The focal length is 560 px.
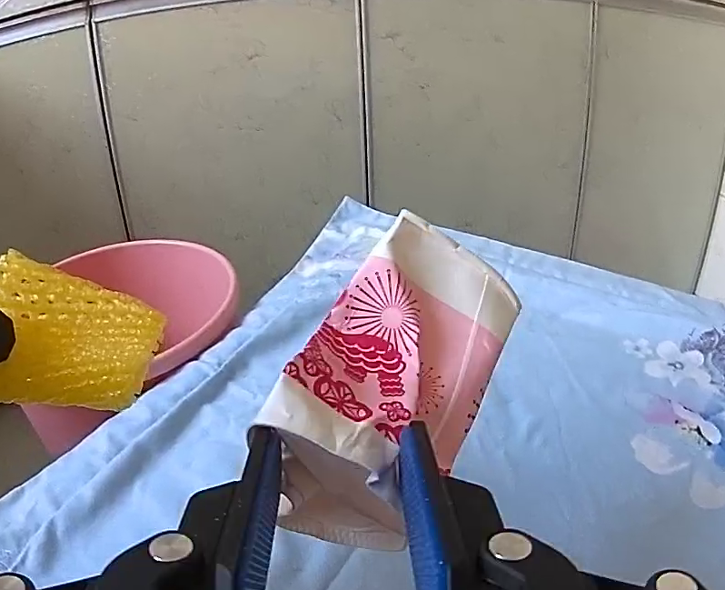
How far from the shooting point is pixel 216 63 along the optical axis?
74.6cm

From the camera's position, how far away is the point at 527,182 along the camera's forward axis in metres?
0.938

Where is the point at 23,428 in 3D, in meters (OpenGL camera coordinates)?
(-0.660, -0.262, -0.927)

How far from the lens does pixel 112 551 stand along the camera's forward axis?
23.9 cm

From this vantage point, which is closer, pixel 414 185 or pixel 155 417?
pixel 155 417

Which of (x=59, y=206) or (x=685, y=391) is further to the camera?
(x=59, y=206)

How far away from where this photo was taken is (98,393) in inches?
6.83

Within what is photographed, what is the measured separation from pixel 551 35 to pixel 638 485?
2.504 feet

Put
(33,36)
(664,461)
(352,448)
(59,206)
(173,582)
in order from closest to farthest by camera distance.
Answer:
(173,582) < (352,448) < (664,461) < (33,36) < (59,206)

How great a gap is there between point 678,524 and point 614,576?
0.053 m

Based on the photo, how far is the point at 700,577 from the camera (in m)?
0.216

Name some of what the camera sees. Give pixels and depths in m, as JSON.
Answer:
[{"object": "crushed pink paper cup", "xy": [392, 354], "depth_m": 0.145}, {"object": "blue-clothed worktop", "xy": [610, 426], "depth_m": 0.312}]

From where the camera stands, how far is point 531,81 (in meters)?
0.842

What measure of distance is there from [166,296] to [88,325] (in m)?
0.357

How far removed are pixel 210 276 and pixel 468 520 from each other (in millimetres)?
431

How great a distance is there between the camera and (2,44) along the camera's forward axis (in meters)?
0.652

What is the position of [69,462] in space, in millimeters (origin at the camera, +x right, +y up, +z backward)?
(-169, -97, -282)

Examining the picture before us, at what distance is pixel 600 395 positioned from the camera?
0.335 metres
